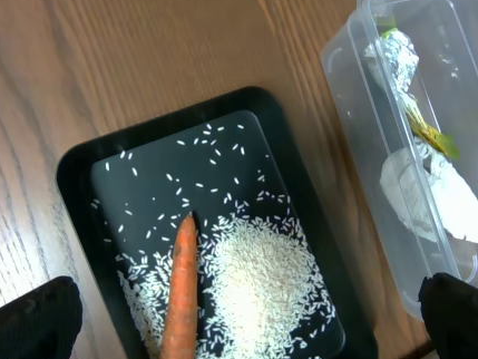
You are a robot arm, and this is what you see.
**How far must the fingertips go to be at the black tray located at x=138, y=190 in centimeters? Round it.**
23 centimeters

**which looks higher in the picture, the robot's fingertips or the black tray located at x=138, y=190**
The black tray located at x=138, y=190

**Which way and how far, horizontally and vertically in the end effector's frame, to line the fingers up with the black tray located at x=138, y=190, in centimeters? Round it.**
9 centimeters to the left / 8 centimeters down

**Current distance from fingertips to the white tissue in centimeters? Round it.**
33 centimeters

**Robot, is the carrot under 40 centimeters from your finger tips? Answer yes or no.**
Yes

